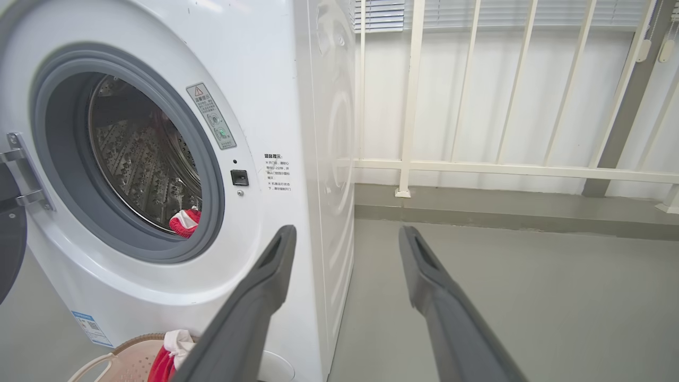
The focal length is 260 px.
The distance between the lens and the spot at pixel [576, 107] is 106.8 centimetres.
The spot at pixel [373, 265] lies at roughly 94.5 centimetres from the camera.
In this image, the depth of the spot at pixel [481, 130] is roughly 120.7 centimetres.
